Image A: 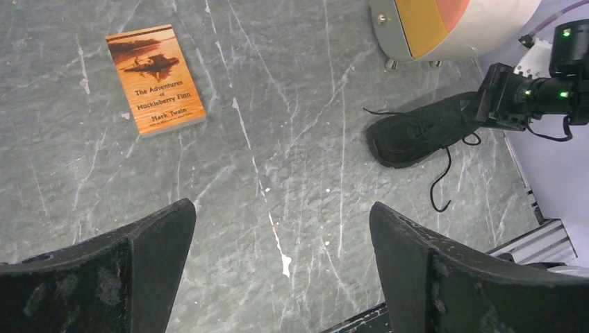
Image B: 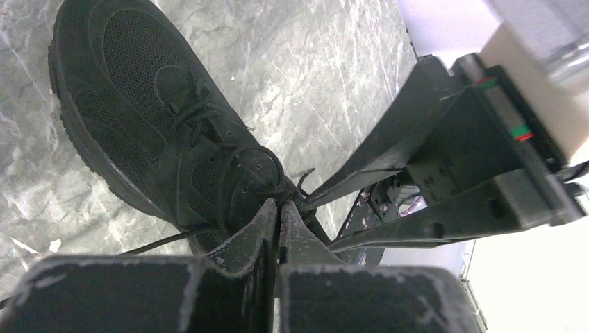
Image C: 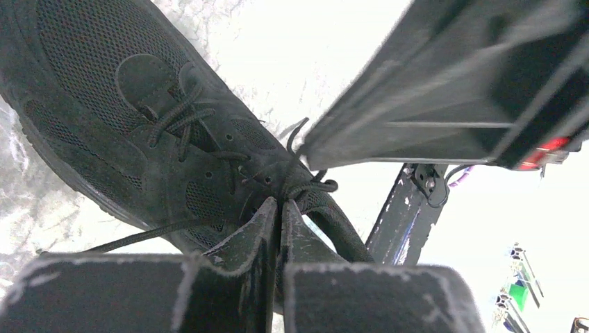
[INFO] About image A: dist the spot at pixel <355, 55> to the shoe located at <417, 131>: 21.3 cm
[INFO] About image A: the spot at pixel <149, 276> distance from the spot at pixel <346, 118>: 53.8 cm
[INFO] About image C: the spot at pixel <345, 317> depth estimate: 3.0 cm
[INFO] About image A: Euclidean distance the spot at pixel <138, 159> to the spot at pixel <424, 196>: 53.7 cm
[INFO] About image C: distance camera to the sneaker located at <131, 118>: 13.7 cm
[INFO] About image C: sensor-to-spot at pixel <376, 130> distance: 12.0 cm
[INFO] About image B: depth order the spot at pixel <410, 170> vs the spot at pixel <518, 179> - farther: the spot at pixel <410, 170>
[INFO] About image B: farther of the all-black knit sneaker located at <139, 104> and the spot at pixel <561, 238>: the spot at pixel <561, 238>
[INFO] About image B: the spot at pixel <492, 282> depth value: 91.2 cm
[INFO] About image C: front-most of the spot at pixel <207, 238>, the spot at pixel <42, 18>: the spot at pixel <42, 18>
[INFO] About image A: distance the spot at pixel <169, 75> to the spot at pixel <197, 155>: 14.0 cm
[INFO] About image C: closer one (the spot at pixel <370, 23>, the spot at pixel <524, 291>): the spot at pixel <370, 23>
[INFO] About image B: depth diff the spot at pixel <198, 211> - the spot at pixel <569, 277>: -61.8 cm
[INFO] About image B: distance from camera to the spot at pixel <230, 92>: 30.1 cm
